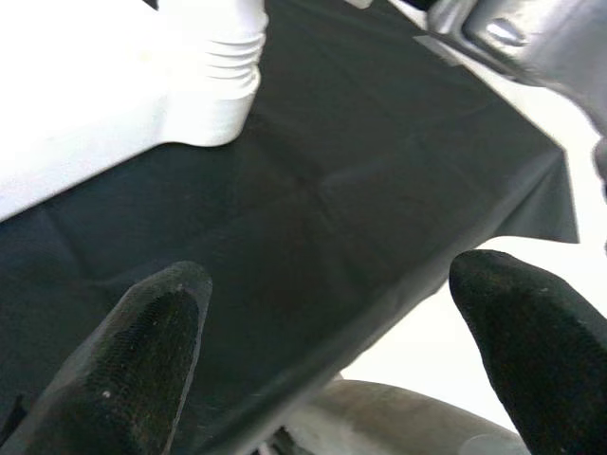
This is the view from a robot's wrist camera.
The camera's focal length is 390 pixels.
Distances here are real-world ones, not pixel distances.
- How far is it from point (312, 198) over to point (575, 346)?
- 241 mm.
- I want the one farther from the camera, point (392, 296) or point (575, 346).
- Point (392, 296).
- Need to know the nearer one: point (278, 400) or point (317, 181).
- Point (278, 400).
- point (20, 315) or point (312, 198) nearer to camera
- Point (20, 315).
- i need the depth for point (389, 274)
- 294 mm.
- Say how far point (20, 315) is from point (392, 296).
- 225 mm.
